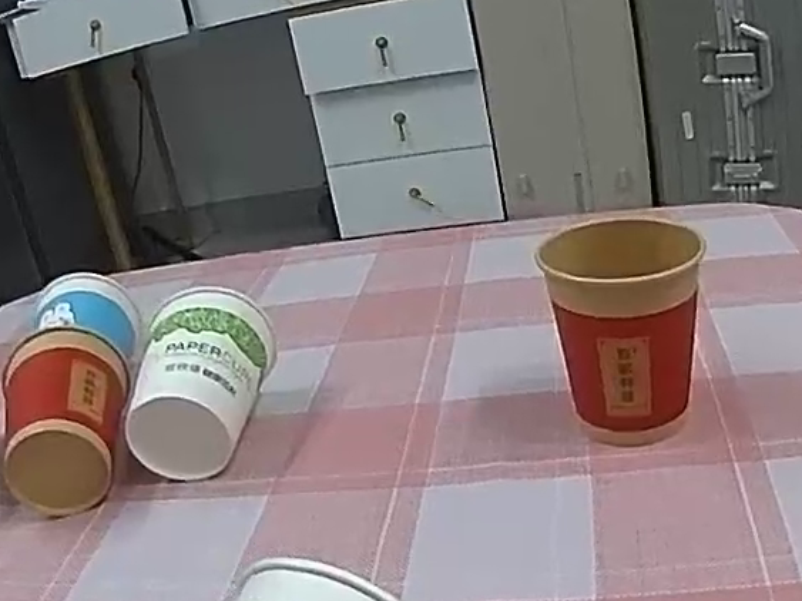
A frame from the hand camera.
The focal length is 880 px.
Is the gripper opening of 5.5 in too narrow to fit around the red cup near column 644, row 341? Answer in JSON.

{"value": false}

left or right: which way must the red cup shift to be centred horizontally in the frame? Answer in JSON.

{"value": "left"}

